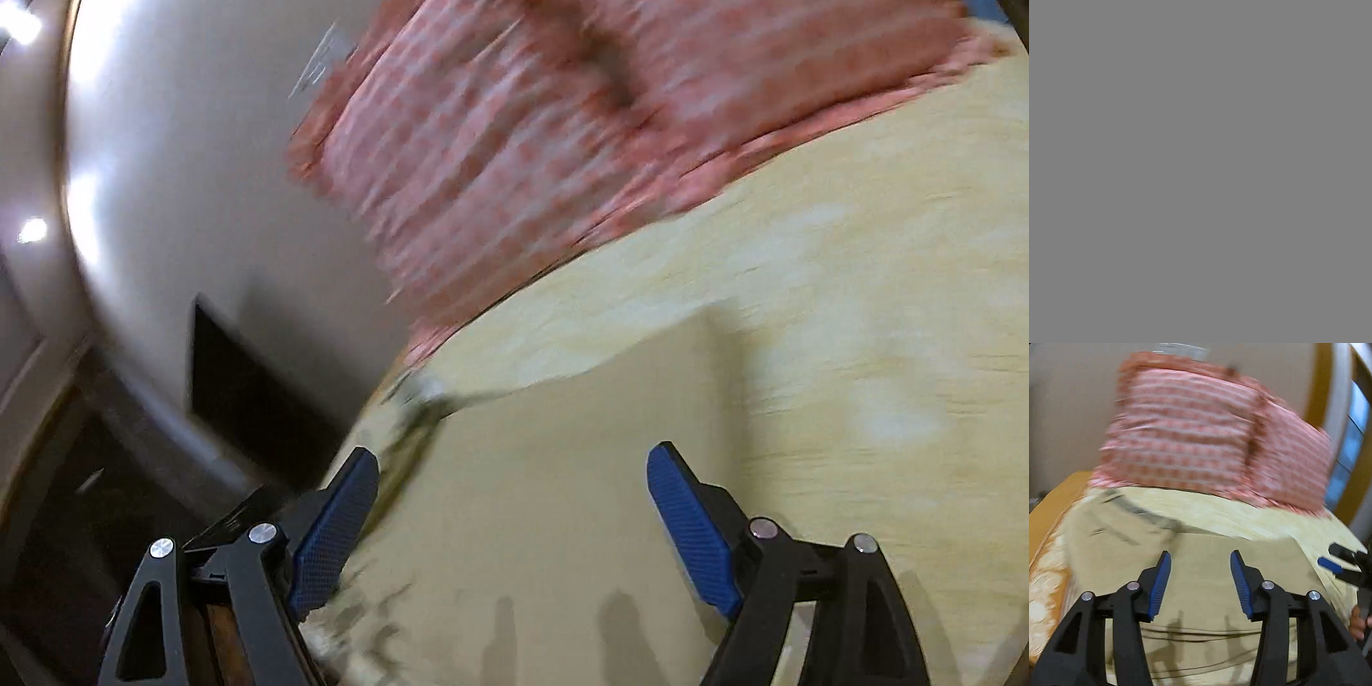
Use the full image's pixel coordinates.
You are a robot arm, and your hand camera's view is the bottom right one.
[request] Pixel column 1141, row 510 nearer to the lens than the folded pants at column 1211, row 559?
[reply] No
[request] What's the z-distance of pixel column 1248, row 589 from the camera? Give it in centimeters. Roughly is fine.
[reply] 8 centimeters
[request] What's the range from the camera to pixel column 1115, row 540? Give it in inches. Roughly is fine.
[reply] 9 inches
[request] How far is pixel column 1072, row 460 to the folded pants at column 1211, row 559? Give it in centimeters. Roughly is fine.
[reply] 63 centimeters
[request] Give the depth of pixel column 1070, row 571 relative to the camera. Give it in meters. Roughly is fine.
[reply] 0.17 meters
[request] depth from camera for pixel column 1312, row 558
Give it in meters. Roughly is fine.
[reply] 0.31 meters
